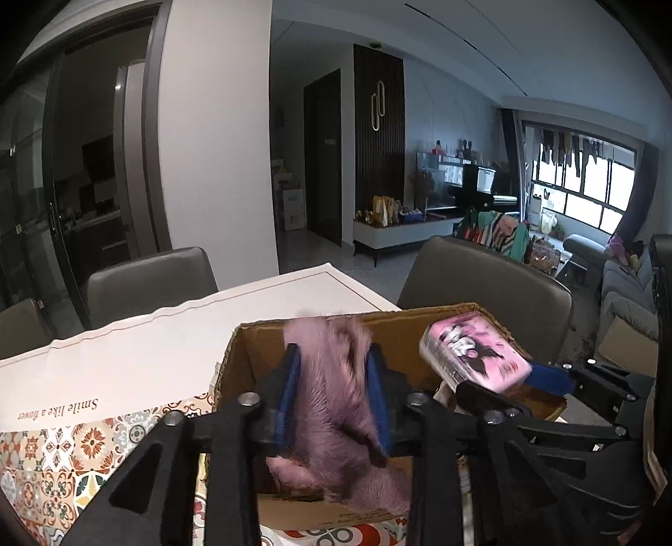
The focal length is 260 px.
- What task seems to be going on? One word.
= Packing
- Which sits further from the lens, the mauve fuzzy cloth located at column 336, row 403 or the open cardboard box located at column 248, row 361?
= open cardboard box
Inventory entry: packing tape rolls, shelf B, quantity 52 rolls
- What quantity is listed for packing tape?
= The listed quantity is 52 rolls.
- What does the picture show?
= Black grippers hold a fuzzy pinkish-purple item and a pink package over an open cardboard box on a table in a home.
